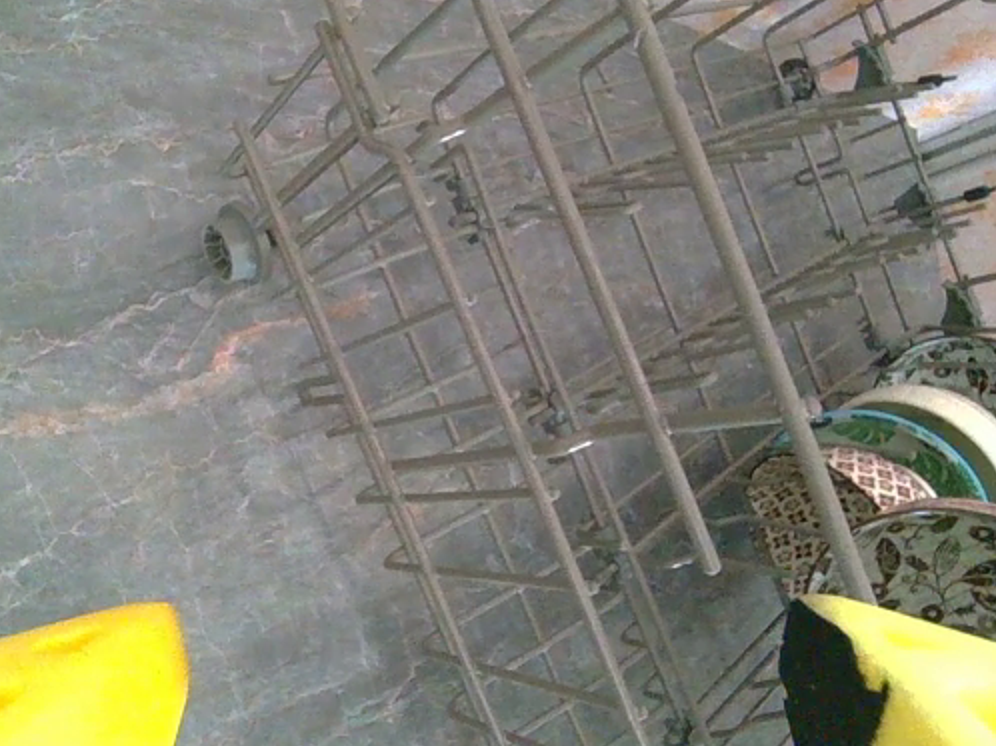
- Turn this picture through a full turn: is the patterned bowl at (971, 567) then on the left or right of it? Answer in JSON.
- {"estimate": "right"}
- If you cut the photo in half but wanted to keep the part of the patterned bowl at (971, 567), which half would you keep, left or right? Answer in JSON.
- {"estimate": "right"}
